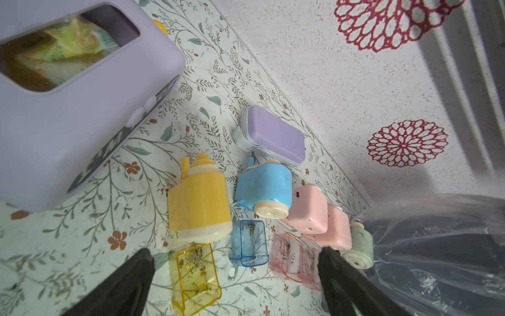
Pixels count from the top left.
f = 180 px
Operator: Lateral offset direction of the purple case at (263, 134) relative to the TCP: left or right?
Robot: Right
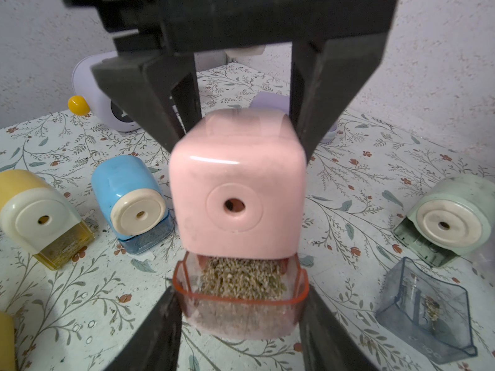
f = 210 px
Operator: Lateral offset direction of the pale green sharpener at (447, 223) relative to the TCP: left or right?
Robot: Right
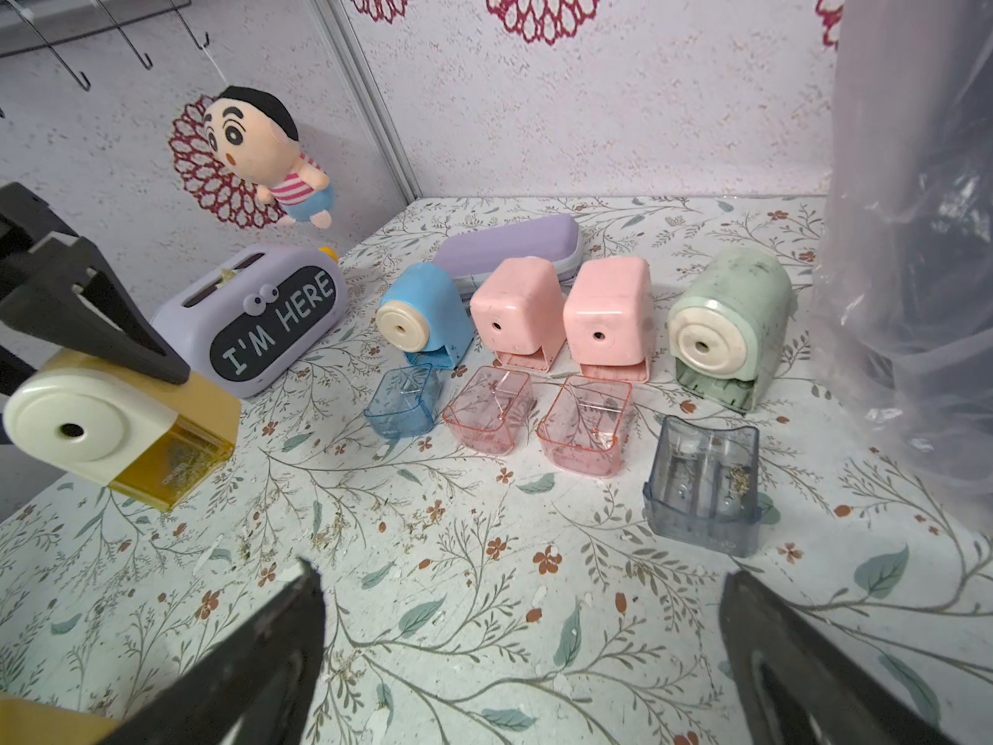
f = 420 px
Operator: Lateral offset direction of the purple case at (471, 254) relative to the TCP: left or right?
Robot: Left
